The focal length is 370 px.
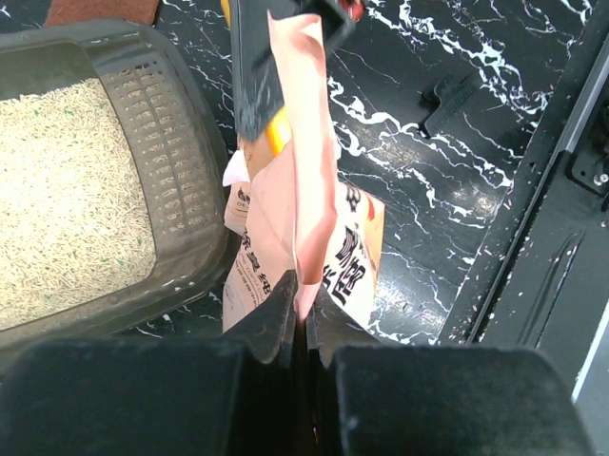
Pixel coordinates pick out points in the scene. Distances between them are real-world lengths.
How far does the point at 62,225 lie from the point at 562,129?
1.886 feet

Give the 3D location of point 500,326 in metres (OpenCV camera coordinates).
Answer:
(0.217, 0.106, 0.409)

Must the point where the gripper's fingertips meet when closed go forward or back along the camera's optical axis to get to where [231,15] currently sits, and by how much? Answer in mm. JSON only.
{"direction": "forward", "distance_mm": 34}

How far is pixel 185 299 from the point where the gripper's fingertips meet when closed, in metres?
0.184

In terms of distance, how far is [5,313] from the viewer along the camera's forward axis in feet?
1.097

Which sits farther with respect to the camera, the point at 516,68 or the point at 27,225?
the point at 516,68

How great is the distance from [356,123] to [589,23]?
1.140ft

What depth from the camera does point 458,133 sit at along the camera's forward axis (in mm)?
432

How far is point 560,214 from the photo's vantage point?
43.3 cm

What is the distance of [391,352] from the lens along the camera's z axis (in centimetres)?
3.4

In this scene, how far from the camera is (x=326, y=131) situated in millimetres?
94

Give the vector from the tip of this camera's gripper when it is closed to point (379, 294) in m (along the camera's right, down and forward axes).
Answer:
(0.080, 0.049, 0.248)

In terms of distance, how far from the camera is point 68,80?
362mm

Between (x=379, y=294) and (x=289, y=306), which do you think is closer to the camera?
(x=289, y=306)

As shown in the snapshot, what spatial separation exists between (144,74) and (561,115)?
19.01 inches

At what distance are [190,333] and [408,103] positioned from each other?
34.9cm

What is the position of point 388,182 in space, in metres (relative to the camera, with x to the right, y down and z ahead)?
(0.092, -0.054, 0.414)

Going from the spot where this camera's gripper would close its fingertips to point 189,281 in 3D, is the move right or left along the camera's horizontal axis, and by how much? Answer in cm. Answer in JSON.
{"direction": "left", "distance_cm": 8.8}

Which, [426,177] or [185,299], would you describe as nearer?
[185,299]

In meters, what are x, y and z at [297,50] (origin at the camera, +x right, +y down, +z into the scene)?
(-0.002, -0.042, 0.086)

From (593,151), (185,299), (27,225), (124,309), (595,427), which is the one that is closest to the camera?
(124,309)

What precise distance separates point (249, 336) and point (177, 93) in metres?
0.287

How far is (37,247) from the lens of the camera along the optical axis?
33.4 cm

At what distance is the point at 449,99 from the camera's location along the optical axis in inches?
16.78

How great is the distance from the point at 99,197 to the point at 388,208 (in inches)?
11.51

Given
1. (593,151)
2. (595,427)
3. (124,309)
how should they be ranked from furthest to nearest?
(593,151) > (595,427) > (124,309)

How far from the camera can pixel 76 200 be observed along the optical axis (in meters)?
0.341
